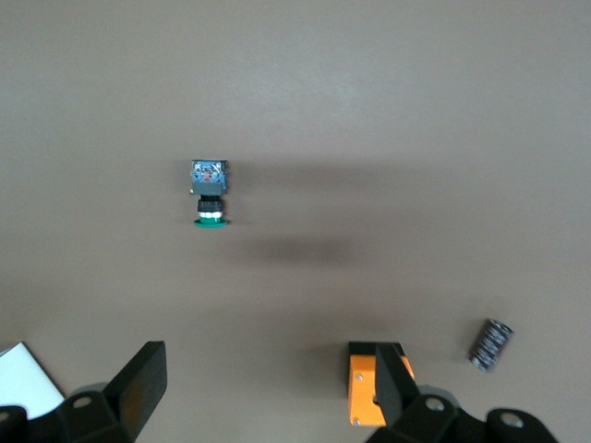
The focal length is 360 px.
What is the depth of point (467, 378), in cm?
49.2
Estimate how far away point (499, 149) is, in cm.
41.0
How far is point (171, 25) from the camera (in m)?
0.387
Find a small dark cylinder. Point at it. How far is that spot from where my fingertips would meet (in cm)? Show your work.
Where the fingertips would meet: at (274, 352), depth ≈ 16.4 cm
Small dark cylinder: at (490, 343), depth ≈ 45.2 cm
Forward = object depth - fingertip depth = 45.2 - 16.4 = 28.8 cm
Right of the fingertips ≈ 25.7 cm
Down from the fingertips ≈ 9.5 cm
Distance = √(forward² + right² + down²) = √(28.8² + 25.7² + 9.5²) = 39.8 cm
